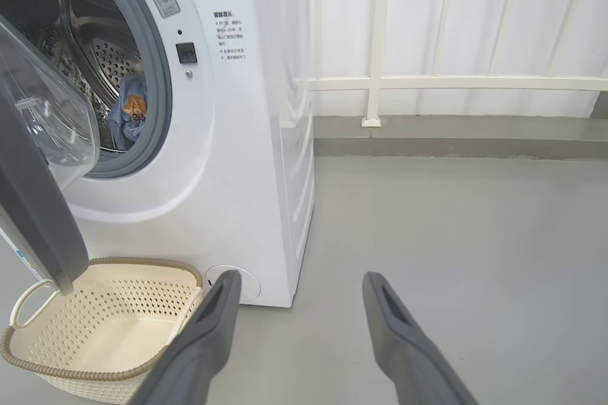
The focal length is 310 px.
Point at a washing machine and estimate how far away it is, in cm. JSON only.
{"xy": [208, 211], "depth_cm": 48.7}
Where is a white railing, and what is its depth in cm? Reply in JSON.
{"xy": [376, 81], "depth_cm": 108.6}
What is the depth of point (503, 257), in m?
0.70
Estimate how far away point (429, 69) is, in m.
1.10
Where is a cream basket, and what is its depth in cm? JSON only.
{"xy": [92, 340], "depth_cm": 59.9}
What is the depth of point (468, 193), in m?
0.93
